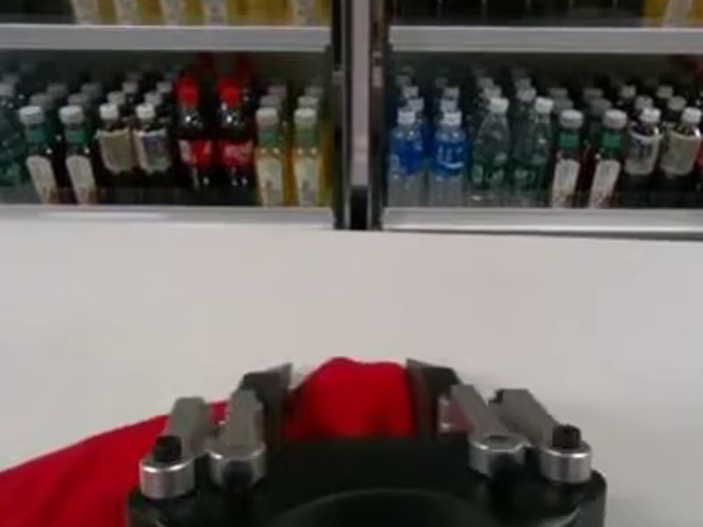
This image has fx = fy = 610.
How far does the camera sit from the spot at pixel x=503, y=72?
125.3 centimetres.

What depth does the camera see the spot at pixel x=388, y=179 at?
114.6 centimetres.

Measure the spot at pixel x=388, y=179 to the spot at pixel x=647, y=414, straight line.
95.6 centimetres.

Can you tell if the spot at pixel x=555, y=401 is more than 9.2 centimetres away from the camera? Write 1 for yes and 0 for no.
1

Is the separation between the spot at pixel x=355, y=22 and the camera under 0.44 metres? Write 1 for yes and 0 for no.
0

